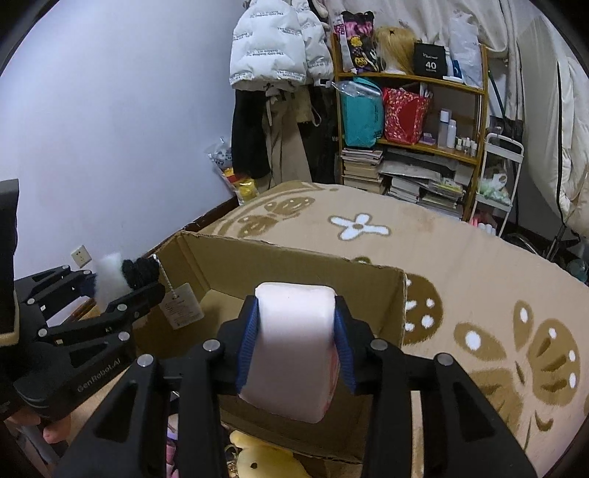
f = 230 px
Operator: does the point at 161,138 exceed 47 cm in distance from the camera
Robot: Yep.
Operator: I'm wondering how far the point at 363,138 is from the point at 452,168. (Unit: cm)
Robot: ~45.7 cm.
Operator: The point at 381,346 is how far from the point at 147,115, in cm?
Robot: ~119.5 cm.
